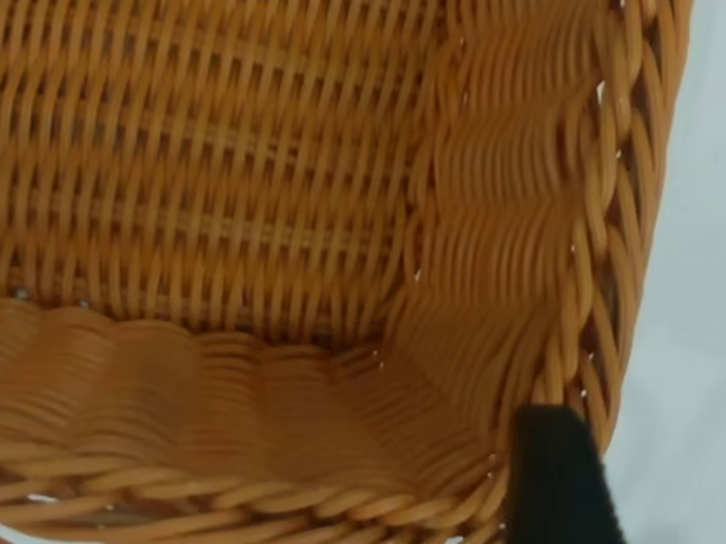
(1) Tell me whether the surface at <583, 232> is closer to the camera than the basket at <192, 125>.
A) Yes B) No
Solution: A
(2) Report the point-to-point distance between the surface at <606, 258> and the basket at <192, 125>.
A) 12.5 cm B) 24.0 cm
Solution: A
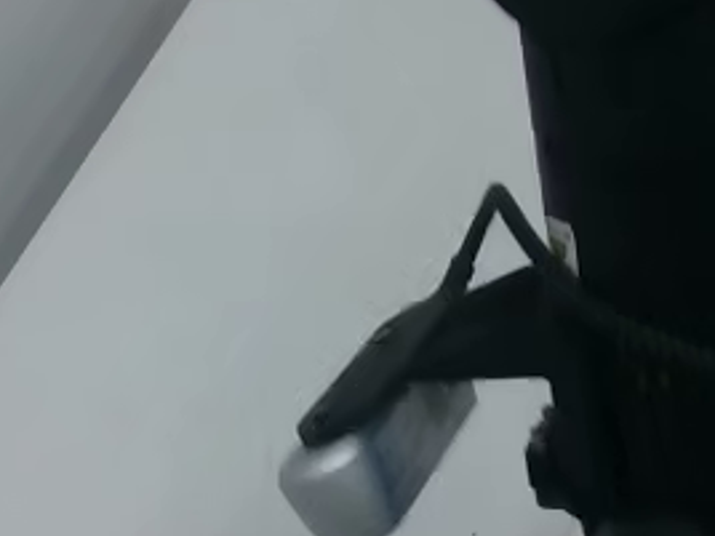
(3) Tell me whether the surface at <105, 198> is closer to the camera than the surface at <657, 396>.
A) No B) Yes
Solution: A
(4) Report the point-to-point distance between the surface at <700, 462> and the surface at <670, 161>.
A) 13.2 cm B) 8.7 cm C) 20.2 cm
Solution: B
